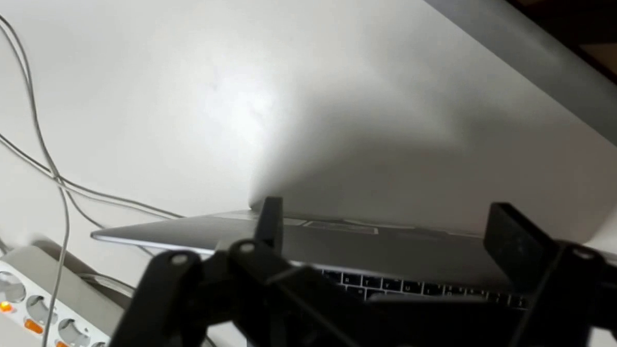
Prompt: What's the camera-distance offset of the point at <9, 129> beyond the point at <577, 211>? (in centimeters)
Response: Depth difference is 10.1 centimetres.

Prompt: What's the z-distance of the point at <114, 55> from the camera? (in centimeters)
Response: It's 36.7 centimetres away.

Prompt: Distance of the point at <522, 260> from the lens? (in centimeters)
Response: 13.3 centimetres.

Prompt: Which of these two is further from the camera: the point at <145, 135>, the point at <454, 169>?
Response: I think the point at <145, 135>.

Prompt: distance from the point at <577, 211> to the point at <145, 135>? (in centimeters)
Response: Estimated: 40.4 centimetres.

Prompt: If I'm looking through this camera, how far away is the point at <287, 157>? (in centimeters)
Response: About 35.9 centimetres from the camera.

